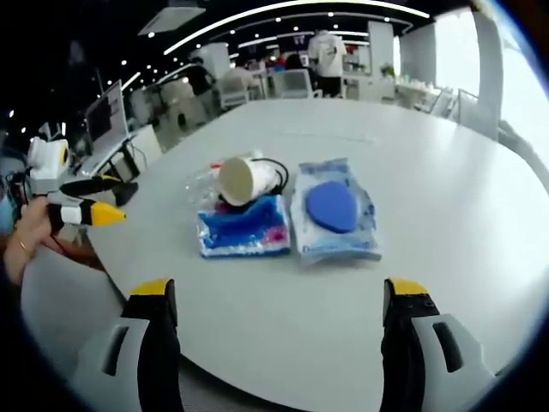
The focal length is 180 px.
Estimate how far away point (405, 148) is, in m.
0.40
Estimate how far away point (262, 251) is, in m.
0.23
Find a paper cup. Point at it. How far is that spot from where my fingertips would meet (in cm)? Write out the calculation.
Where the fingertips would meet: at (293, 277), depth: about 12.8 cm
Paper cup: at (244, 179), depth: about 25.0 cm
Forward = object depth - fingertip depth = 25.0 - 12.8 = 12.2 cm
Right of the fingertips: about -5.7 cm
Down from the fingertips: about -8.8 cm
Distance = sqrt(forward^2 + right^2 + down^2) = sqrt(12.2^2 + (-5.7)^2 + (-8.8)^2) = 16.1 cm
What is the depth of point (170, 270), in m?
0.23
